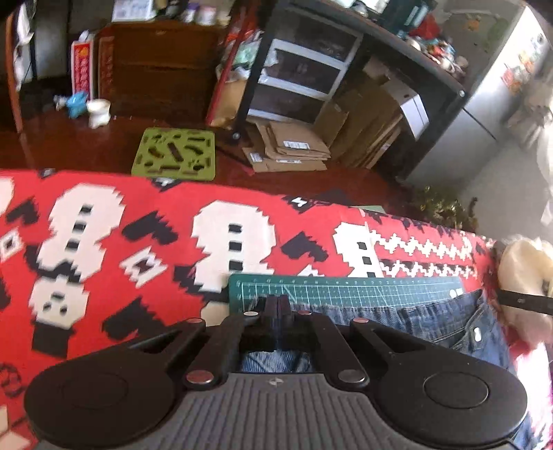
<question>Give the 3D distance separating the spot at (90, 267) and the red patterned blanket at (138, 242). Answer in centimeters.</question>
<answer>It's about 4.2 centimeters.</answer>
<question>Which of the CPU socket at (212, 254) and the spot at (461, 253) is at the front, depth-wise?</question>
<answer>This photo doesn't show any CPU socket.</answer>
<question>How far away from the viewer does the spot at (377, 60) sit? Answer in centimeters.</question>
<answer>102.8 centimeters, roughly.</answer>
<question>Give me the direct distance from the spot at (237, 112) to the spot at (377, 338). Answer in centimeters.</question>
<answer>Best guess: 107.9 centimeters.</answer>
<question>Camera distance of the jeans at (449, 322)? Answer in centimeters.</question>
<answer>It's roughly 22.4 centimeters from the lens.</answer>
